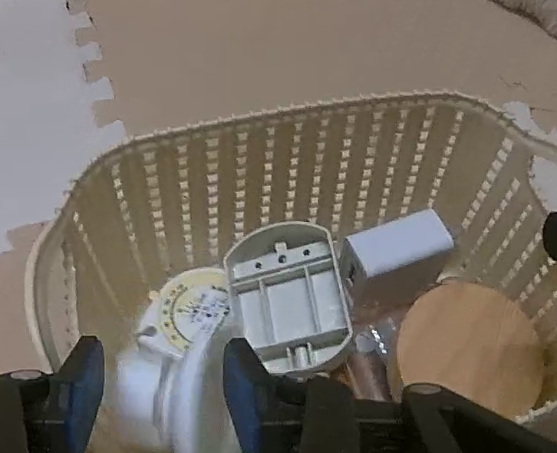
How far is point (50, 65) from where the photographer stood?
0.38m

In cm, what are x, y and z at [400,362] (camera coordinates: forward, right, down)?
(21.6, 4.9, 5.2)

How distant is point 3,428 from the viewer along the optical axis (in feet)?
0.26

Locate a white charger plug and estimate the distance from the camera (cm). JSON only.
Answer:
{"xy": [396, 260], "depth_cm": 24.4}

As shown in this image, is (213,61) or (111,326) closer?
(111,326)

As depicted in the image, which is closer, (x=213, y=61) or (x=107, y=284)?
(x=107, y=284)

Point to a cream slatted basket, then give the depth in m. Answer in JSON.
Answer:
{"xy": [319, 149], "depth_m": 0.242}

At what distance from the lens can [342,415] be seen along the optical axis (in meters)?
0.09

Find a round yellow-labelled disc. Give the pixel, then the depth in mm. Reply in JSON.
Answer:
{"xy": [192, 305], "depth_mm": 251}

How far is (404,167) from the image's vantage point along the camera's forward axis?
26.4 cm

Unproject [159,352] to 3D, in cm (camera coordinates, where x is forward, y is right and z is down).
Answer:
(23.5, -4.9, 5.4)

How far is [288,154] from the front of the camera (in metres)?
0.24

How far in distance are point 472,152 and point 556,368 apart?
102 mm

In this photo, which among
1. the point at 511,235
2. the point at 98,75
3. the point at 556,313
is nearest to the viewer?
the point at 556,313

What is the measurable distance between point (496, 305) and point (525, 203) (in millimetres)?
45

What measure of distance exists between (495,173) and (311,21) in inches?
9.49

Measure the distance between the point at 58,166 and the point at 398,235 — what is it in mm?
202

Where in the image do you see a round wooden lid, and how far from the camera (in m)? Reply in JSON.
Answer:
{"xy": [468, 360], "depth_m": 0.218}

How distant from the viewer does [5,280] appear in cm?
27.4

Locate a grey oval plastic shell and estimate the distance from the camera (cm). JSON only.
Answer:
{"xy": [291, 303], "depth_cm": 24.2}

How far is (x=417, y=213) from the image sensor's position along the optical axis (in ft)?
0.94

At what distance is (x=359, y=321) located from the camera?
0.25 metres
